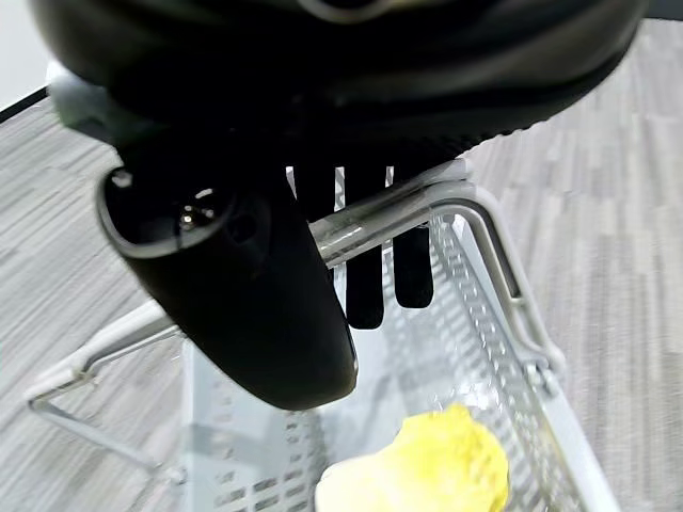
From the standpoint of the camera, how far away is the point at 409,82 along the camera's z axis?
5.2 cm

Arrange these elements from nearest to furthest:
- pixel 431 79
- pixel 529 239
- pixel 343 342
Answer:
pixel 431 79 → pixel 343 342 → pixel 529 239

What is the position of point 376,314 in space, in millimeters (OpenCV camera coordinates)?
(14, 19, 128)

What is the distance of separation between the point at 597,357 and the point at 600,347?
0.086 ft

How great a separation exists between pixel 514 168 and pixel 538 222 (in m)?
0.240

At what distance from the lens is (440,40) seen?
47mm

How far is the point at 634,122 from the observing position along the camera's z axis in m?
1.056

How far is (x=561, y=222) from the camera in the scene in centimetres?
83.0

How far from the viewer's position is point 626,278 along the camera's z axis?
70.2cm

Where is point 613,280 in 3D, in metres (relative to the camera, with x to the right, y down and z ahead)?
(0.598, 0.031, 0.705)

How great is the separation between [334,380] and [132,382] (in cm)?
78.3

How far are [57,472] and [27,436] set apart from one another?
0.125 m

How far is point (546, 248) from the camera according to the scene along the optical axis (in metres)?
0.783

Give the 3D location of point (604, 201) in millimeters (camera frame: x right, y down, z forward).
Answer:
(703, -173, 856)

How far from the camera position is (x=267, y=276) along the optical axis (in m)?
0.062

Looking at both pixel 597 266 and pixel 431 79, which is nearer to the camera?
pixel 431 79

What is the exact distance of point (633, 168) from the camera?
0.920 meters

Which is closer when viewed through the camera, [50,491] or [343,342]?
[343,342]

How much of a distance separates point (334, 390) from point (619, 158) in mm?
1252

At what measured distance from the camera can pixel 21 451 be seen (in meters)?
0.622

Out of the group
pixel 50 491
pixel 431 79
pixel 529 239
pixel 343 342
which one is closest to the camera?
pixel 431 79

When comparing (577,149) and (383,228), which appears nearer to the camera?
(383,228)

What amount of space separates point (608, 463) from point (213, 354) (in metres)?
0.688
